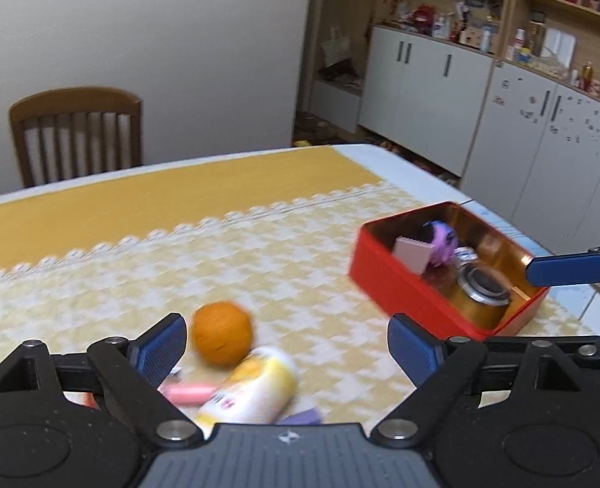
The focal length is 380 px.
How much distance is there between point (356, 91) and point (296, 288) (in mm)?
2764

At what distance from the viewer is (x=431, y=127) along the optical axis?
2309 millimetres

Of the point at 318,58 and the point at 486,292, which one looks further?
the point at 318,58

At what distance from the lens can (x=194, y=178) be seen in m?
0.567

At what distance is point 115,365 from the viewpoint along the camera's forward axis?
0.256 ft

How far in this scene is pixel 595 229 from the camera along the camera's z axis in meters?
1.568

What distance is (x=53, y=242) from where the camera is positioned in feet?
1.304

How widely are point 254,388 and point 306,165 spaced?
481 millimetres

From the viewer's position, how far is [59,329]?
0.300m

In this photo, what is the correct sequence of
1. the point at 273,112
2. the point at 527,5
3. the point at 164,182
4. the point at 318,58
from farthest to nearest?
1. the point at 318,58
2. the point at 527,5
3. the point at 273,112
4. the point at 164,182

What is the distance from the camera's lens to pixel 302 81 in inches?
123.57

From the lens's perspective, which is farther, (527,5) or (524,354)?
(527,5)

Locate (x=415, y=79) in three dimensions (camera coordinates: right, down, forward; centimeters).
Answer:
(78.6, -109.1, 228.0)

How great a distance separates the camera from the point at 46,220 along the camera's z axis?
1.409 feet

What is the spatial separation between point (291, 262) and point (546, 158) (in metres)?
1.938

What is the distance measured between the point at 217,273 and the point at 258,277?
0.145 feet

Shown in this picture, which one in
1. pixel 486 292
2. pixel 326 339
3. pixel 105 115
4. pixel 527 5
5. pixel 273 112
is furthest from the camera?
pixel 527 5

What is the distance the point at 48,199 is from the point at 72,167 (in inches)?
26.71

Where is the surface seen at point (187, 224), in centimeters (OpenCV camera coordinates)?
(-14.4, -2.5, 46.8)

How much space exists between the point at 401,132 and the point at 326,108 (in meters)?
0.850

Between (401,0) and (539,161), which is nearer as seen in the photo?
(539,161)

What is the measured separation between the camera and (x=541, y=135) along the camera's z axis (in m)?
1.701

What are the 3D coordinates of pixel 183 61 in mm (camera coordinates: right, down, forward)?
(-391, -611, 1122)
